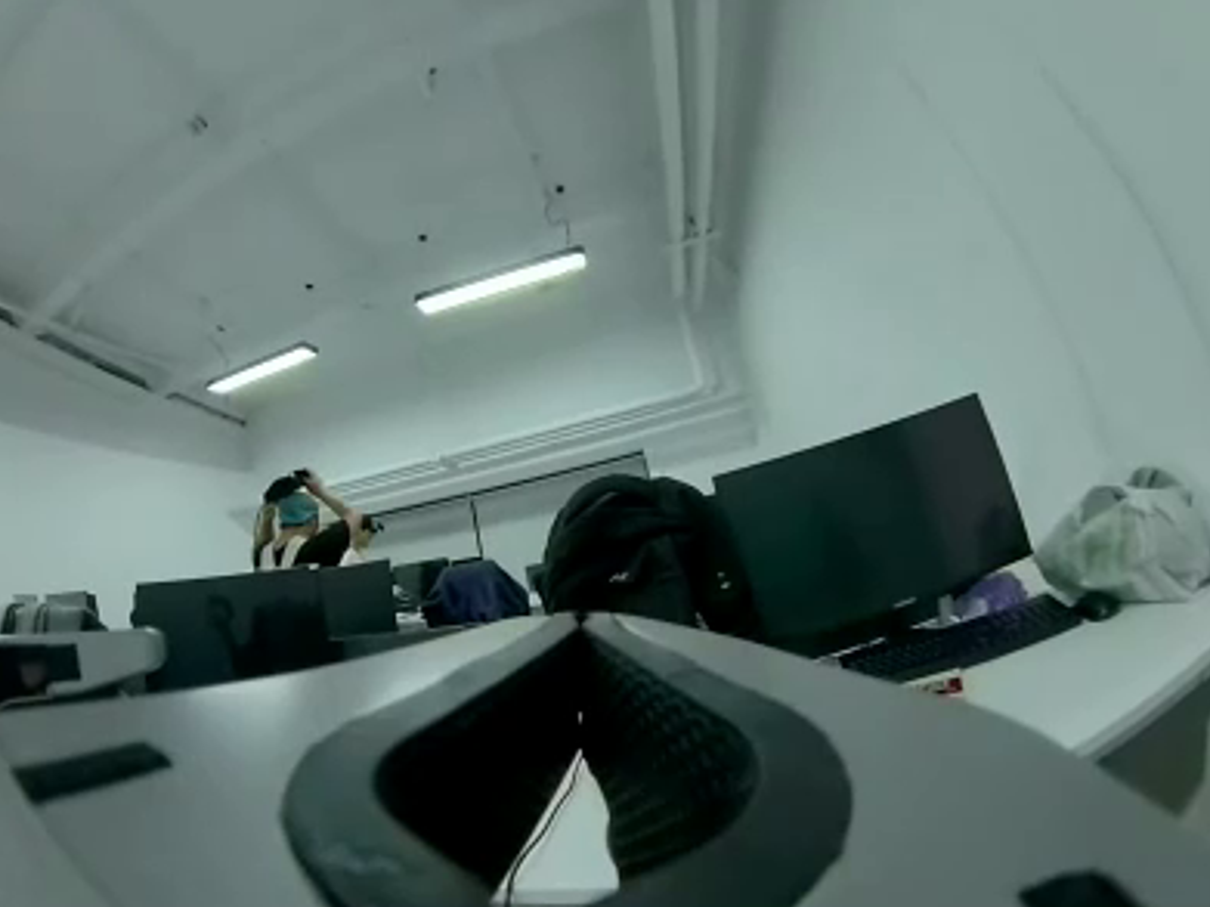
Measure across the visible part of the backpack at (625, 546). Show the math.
Physical size ≈ 29.4 cm
Endpoints: (548, 537), (735, 560)
Size in the image = √((735 − 548)² + (560 − 537)²) = 188 px
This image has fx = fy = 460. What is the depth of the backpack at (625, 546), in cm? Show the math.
Depth = focal length × physical size / size in the image = 460 × 29.4 / 188 = 71.9 cm
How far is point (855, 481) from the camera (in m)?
0.84
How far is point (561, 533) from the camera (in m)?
0.72
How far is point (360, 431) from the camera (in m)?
4.30
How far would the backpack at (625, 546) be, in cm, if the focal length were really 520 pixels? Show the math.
Depth = focal length × physical size / size in the image = 520 × 29.4 / 188 = 81.3 cm
